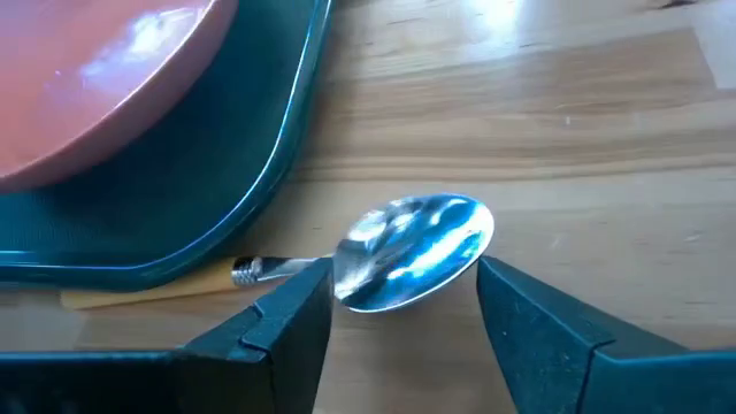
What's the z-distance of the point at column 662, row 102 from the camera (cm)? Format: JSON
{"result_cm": 13.7}
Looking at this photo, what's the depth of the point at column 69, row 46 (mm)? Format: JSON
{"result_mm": 275}
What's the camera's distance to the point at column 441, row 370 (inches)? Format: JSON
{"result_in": 4.6}
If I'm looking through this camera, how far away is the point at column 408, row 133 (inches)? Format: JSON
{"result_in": 6.4}
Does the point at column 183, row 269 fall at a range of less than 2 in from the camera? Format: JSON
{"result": false}
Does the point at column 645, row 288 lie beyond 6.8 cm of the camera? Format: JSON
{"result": true}
